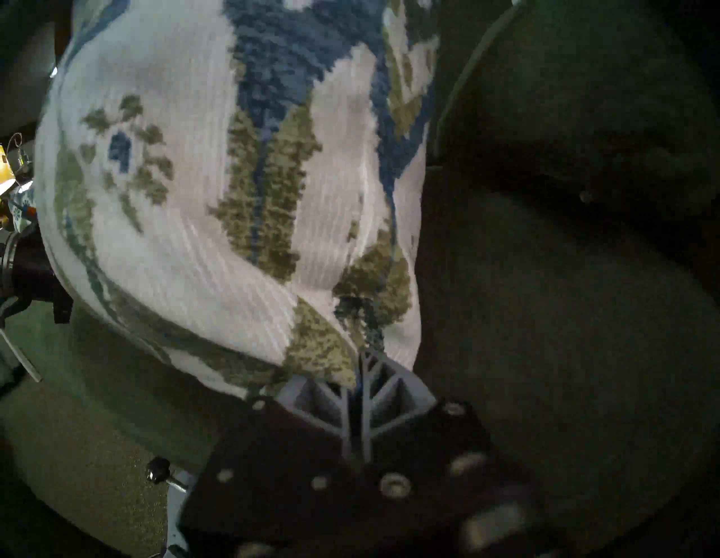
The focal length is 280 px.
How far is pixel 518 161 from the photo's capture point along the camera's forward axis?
192 millimetres

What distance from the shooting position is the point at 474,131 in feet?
0.852

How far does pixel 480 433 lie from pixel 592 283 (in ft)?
0.411

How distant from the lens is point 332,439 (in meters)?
0.066

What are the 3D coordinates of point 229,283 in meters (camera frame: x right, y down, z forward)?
(-0.035, 0.002, 0.074)

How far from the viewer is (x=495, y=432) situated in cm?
12.0

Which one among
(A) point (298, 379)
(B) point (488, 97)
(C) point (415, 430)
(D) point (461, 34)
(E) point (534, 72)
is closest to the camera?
(C) point (415, 430)

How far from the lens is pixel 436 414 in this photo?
7.2 centimetres

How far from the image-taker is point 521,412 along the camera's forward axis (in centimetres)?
11.9

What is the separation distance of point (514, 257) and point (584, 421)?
4.19 inches

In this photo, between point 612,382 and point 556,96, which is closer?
point 612,382

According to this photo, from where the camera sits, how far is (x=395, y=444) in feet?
0.203

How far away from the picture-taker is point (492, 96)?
0.216 metres

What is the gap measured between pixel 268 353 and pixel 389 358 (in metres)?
0.044

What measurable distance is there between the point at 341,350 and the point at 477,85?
31.5 centimetres

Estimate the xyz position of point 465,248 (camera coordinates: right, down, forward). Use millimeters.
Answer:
(85, -21, 205)

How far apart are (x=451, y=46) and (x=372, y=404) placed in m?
0.672

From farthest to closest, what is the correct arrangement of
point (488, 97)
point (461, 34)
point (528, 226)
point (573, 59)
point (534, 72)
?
point (461, 34)
point (488, 97)
point (528, 226)
point (534, 72)
point (573, 59)

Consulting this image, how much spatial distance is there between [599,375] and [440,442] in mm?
108

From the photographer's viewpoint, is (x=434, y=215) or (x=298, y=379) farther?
(x=434, y=215)

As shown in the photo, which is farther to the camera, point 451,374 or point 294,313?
point 451,374

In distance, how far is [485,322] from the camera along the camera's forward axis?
0.492 feet

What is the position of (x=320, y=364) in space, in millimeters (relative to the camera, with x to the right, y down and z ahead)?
(-11, 28, 85)
